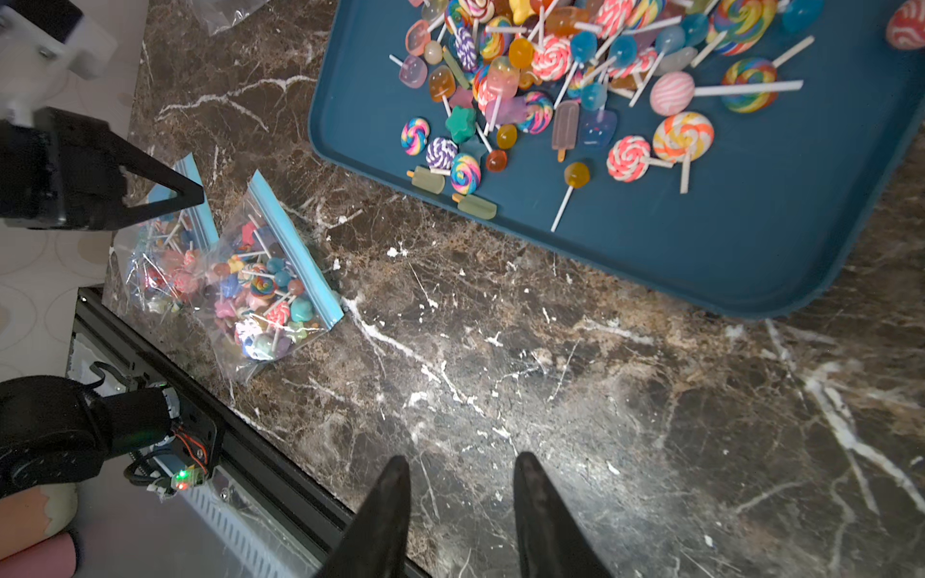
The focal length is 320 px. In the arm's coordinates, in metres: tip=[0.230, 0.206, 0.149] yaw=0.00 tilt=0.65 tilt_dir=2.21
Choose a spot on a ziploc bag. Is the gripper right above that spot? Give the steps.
Ziploc bag: at (271, 306)
Going straight down, the gripper lands at: (545, 375)
Gap right in the image ≈ -0.246 m
Gap up in the image ≈ 0.040 m
Image right, in the arm's axes = (cos(yaw), sin(yaw)) = (cos(0.00), sin(0.00)) = (1.000, 0.000)
Image up, in the arm's axes = (-sin(yaw), cos(yaw)) = (0.000, 1.000)
Move = gap right * image right + gap up * image up = -0.246 * (1.000, 0.000) + 0.040 * (0.000, 1.000) = (-0.246, 0.040) m
Goal = tip + move = (0.230, 0.206) + (-0.246, 0.040) = (-0.016, 0.246) m
Length of the move = sqrt((-0.246)^2 + 0.040^2) = 0.249 m
Lined up (within 0.02 m)? 0.249 >= 0.02, so no
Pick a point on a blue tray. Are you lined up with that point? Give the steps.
Blue tray: at (743, 245)
Going straight down, the gripper lands at: (545, 375)
Gap right in the image ≈ 0.107 m
Gap up in the image ≈ 0.076 m
Image right, in the arm's axes = (cos(yaw), sin(yaw)) = (cos(0.00), sin(0.00)) = (1.000, 0.000)
Image up, in the arm's axes = (-sin(yaw), cos(yaw)) = (0.000, 1.000)
Move = gap right * image right + gap up * image up = 0.107 * (1.000, 0.000) + 0.076 * (0.000, 1.000) = (0.107, 0.076) m
Goal = tip + move = (0.230, 0.206) + (0.107, 0.076) = (0.337, 0.282) m
Length of the move = sqrt(0.107^2 + 0.076^2) = 0.131 m
Lined up (within 0.02 m)? 0.131 >= 0.02, so no
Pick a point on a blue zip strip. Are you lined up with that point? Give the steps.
Blue zip strip: at (281, 223)
Going straight down, the gripper lands at: (545, 375)
Gap right in the image ≈ -0.241 m
Gap up in the image ≈ 0.113 m
Image right, in the arm's axes = (cos(yaw), sin(yaw)) = (cos(0.00), sin(0.00)) = (1.000, 0.000)
Image up, in the arm's axes = (-sin(yaw), cos(yaw)) = (0.000, 1.000)
Move = gap right * image right + gap up * image up = -0.241 * (1.000, 0.000) + 0.113 * (0.000, 1.000) = (-0.241, 0.113) m
Goal = tip + move = (0.230, 0.206) + (-0.241, 0.113) = (-0.011, 0.319) m
Length of the move = sqrt((-0.241)^2 + 0.113^2) = 0.266 m
Lined up (within 0.02 m)? 0.266 >= 0.02, so no
